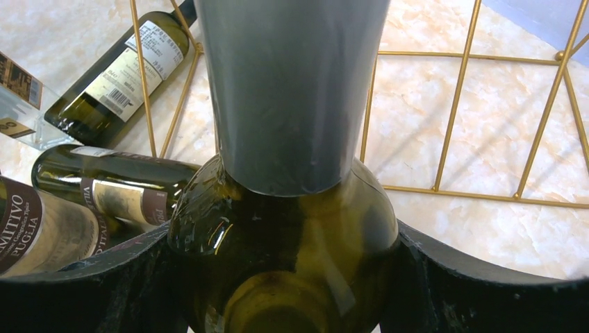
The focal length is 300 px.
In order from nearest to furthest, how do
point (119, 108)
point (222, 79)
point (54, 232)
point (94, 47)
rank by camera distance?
point (222, 79) < point (54, 232) < point (119, 108) < point (94, 47)

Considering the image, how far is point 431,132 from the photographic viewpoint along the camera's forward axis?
370mm

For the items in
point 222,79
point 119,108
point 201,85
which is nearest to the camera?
point 222,79

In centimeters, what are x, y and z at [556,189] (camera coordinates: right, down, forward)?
(29.0, 2.3, 32.9)

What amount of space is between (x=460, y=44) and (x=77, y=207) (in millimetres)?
499

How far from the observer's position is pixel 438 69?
0.41 m

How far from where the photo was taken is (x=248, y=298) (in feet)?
0.26

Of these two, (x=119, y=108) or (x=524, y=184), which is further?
(x=119, y=108)

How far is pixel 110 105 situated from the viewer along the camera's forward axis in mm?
372

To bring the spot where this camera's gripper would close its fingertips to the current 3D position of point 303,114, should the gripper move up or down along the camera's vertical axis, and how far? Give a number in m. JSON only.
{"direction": "up", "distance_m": 0.032}

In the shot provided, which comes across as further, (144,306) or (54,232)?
(54,232)

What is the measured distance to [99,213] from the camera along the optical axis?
0.958ft

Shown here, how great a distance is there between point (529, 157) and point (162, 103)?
457 mm

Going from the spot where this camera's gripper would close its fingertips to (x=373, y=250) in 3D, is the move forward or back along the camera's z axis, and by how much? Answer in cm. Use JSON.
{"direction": "back", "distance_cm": 6.1}

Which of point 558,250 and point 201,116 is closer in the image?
point 558,250

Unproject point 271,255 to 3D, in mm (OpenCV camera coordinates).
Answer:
(-6, 23, 78)

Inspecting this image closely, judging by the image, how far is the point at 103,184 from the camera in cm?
30.7

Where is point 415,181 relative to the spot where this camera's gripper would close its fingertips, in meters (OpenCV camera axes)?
(0.144, -0.006, 0.200)

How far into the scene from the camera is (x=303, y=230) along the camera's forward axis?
0.08m

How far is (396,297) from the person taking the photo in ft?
0.32

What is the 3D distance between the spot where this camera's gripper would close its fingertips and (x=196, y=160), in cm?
27.0

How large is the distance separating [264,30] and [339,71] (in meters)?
0.02

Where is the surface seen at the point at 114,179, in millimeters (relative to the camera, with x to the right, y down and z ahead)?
(-186, 11, 308)

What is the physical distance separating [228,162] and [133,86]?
1.235ft

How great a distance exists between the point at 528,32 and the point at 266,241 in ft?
1.70

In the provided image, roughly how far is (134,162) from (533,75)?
50.2 centimetres

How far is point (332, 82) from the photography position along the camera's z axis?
0.202 feet
